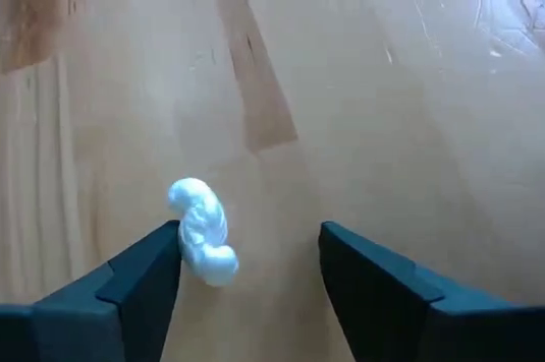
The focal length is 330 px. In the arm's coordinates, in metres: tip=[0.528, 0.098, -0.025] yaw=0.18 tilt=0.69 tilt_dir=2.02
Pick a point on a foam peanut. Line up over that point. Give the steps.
Foam peanut: pixel (202, 244)
Spot straight below the gripper: (262, 240)
Offset right in the image ~ -0.018 m
Offset up in the image ~ -0.002 m
Image right, in the arm's axes = (cos(yaw), sin(yaw)) = (cos(0.18), sin(0.18)) = (0.984, 0.179)
Image up, in the arm's axes = (-sin(yaw), cos(yaw)) = (-0.179, 0.984)
Move = offset right * image right + offset up * image up = -0.018 * (0.984, 0.179) + (-0.002) * (-0.179, 0.984) = (-0.017, -0.005) m
Goal = tip + move = (0.528, 0.098) + (-0.017, -0.005) = (0.511, 0.093) m
Distance to move = sqrt((-0.017)**2 + (-0.005)**2) = 0.018 m
Lined up to begin with (within 0.02 m)? 0.018 < 0.02, so yes
